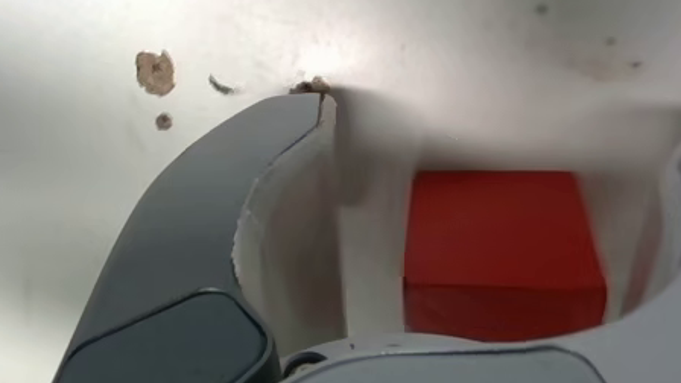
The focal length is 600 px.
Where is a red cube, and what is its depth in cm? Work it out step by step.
Pixel: (502, 248)
Opposite edges: (405, 255), (598, 255)
Apparent span = 598 - 405 = 193 px
Physical span ~ 3.8 cm
Distance = focal length * physical span / apparent span = 600 * 3.8 / 193 = 11.8 cm
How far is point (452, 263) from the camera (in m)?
0.121
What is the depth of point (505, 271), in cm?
11.8
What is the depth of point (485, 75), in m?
0.135
